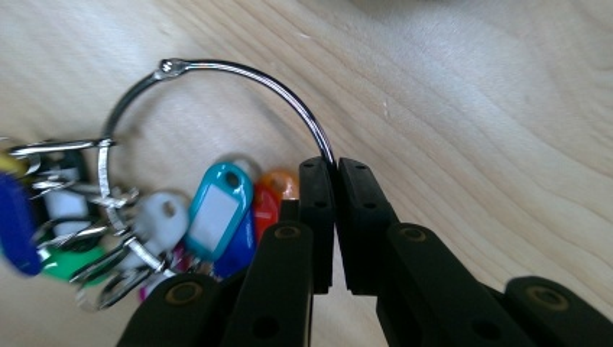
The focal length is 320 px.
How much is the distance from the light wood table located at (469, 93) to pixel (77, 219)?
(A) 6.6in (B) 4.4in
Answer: A
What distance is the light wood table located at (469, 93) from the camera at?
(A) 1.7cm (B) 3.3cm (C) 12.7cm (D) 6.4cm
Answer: C
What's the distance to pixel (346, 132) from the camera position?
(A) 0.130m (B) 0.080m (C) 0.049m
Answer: A
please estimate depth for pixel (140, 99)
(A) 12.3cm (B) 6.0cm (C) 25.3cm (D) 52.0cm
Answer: A
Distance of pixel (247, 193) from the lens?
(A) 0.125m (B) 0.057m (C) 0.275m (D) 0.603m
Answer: A
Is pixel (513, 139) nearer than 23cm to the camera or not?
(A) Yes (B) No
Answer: A
